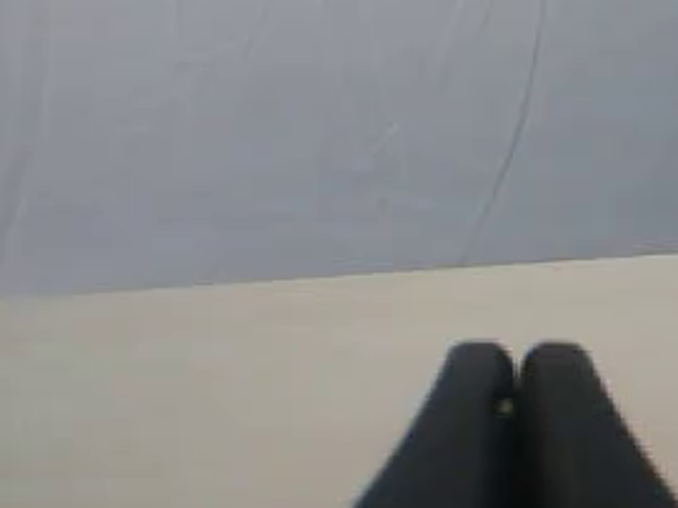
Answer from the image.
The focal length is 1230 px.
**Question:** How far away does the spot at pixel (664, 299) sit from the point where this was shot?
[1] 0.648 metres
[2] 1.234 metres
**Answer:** [1]

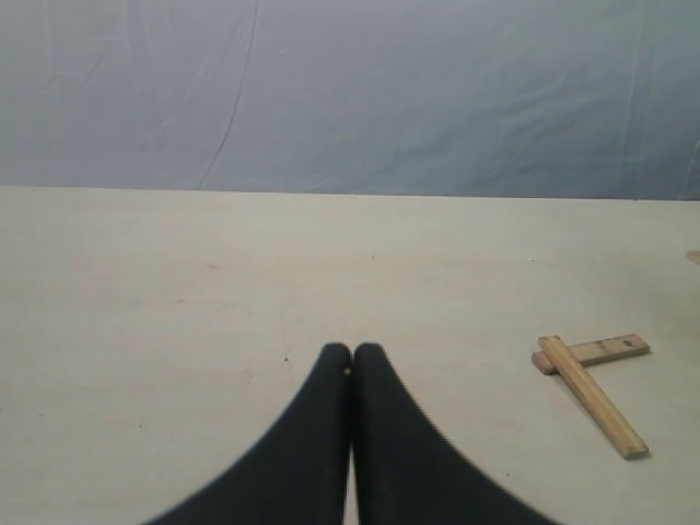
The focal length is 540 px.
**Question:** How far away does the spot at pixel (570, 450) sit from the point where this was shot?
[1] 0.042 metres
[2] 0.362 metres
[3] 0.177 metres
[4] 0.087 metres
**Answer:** [2]

